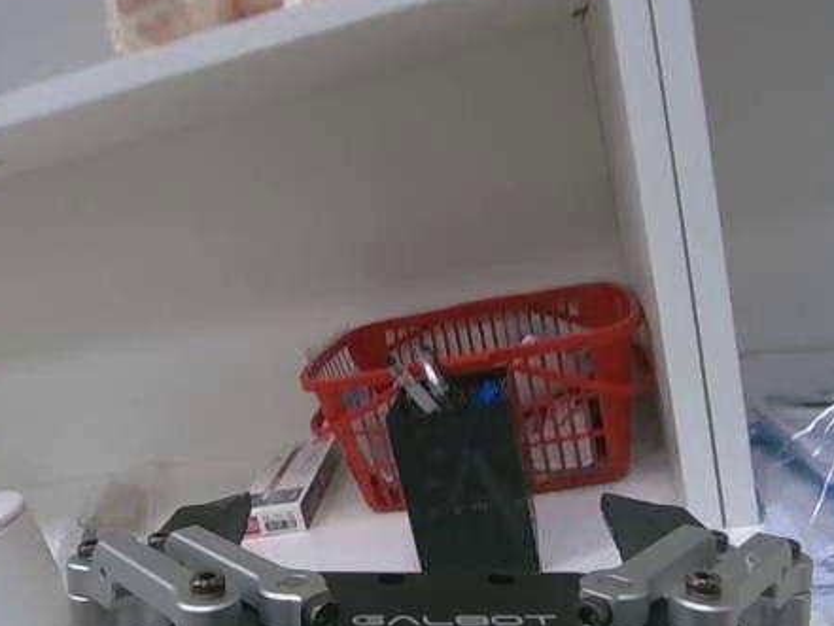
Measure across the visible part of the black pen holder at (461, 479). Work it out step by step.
Real span ≈ 6.8 cm
Edge pixels: (404, 490), (522, 469)
Apparent span = √((522 - 404)² + (490 - 469)²) = 120 px
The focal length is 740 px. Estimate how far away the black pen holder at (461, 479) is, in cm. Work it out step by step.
Distance = focal length · real span / apparent span = 740 · 6.8 / 120 = 41.9 cm
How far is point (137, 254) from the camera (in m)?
0.724
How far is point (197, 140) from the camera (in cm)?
68.0
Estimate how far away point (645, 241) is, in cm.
39.8
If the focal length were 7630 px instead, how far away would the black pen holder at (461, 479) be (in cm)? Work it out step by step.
Distance = focal length · real span / apparent span = 7630 · 6.8 / 120 = 432.4 cm
